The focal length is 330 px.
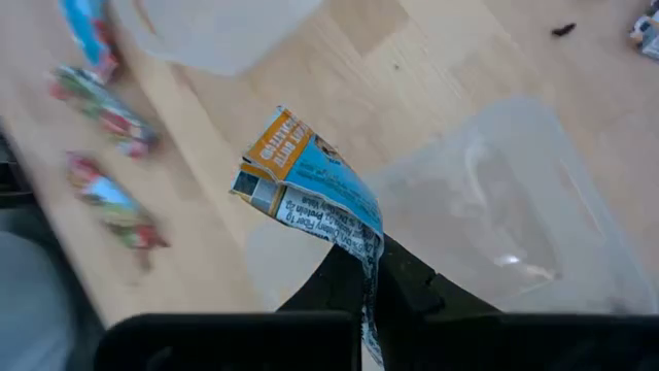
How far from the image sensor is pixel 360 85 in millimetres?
271

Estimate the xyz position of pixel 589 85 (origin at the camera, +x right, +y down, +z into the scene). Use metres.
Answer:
(0.178, -0.070, 0.228)

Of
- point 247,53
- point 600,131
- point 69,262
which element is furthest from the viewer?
point 69,262

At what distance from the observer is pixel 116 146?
339mm

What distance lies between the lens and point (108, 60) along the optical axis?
0.315m

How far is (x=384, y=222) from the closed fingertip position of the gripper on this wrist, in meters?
0.163

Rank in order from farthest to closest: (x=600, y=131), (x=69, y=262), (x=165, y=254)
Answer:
1. (x=69, y=262)
2. (x=165, y=254)
3. (x=600, y=131)

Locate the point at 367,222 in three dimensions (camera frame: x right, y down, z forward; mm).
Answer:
(9, 9, 87)

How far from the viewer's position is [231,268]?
30.9 cm

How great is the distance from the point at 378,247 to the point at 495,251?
0.196 metres

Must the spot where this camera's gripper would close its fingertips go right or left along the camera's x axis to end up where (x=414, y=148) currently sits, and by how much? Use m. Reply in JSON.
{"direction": "right", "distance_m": 0.054}

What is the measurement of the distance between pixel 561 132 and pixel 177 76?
0.329m

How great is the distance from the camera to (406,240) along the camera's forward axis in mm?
265

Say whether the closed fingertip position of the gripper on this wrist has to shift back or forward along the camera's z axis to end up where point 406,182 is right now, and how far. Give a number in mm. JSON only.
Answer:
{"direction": "forward", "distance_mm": 154}

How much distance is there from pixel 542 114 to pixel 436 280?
22.1 cm

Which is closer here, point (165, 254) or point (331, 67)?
point (331, 67)

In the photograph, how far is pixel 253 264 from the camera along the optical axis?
0.302 metres

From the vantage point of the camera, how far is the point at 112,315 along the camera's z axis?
1.144 feet

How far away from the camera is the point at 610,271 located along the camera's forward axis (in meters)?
0.228

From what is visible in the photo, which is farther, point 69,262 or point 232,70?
point 69,262

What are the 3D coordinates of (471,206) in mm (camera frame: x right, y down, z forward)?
(105, 15, 251)

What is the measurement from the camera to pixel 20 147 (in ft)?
1.227

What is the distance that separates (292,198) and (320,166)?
1.2cm

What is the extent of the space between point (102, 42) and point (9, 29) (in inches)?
6.11

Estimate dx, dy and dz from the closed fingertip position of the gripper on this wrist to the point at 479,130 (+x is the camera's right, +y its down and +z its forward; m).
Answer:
(0.099, -0.060, 0.139)

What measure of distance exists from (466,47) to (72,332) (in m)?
0.505
